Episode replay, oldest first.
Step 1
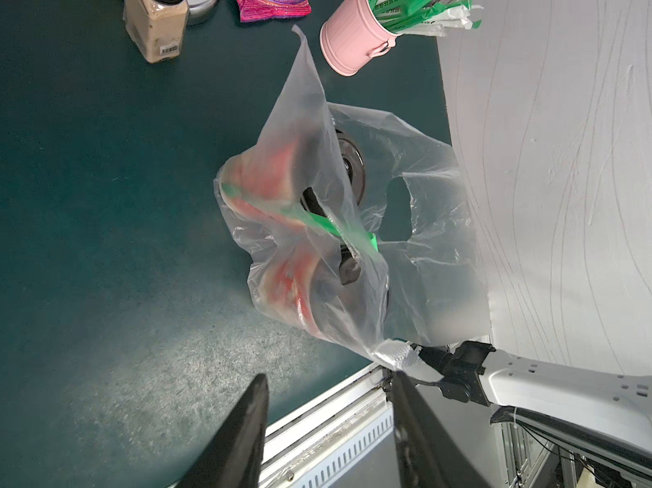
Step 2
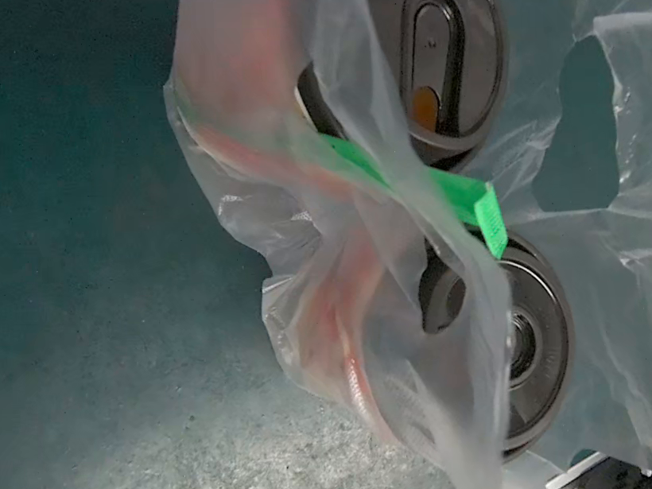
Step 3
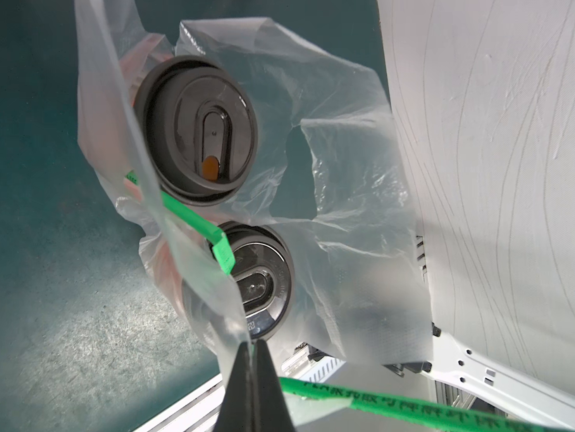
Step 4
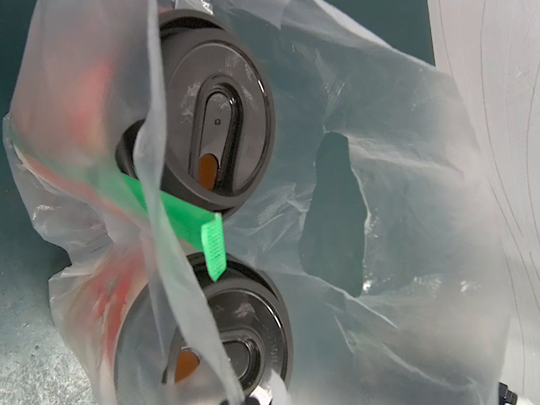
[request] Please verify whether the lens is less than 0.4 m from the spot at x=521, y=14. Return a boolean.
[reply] false
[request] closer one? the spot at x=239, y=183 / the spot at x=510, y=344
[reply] the spot at x=239, y=183
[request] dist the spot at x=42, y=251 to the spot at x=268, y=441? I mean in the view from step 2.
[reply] about 0.151 m
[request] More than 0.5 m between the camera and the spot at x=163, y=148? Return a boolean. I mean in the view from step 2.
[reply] false
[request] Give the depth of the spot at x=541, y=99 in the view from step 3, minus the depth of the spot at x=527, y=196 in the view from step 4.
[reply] -0.141 m
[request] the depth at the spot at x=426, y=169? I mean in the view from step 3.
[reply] about 0.637 m
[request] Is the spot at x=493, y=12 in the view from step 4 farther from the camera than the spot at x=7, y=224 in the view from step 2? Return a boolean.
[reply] true
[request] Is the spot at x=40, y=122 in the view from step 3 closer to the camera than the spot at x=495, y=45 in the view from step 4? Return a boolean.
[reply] true
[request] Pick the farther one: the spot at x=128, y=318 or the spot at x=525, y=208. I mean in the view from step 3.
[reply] the spot at x=525, y=208
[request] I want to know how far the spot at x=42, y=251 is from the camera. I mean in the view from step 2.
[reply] about 0.312 m
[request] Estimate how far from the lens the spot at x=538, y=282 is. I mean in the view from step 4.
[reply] about 0.634 m
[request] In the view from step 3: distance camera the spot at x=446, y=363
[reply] about 0.396 m
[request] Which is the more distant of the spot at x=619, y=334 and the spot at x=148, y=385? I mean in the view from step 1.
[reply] the spot at x=619, y=334
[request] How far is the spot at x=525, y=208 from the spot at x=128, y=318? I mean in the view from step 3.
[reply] about 0.671 m
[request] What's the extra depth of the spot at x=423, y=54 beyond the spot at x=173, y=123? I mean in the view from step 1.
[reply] about 0.292 m
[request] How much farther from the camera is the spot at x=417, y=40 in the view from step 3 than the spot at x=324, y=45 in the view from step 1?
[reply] 0.118 m
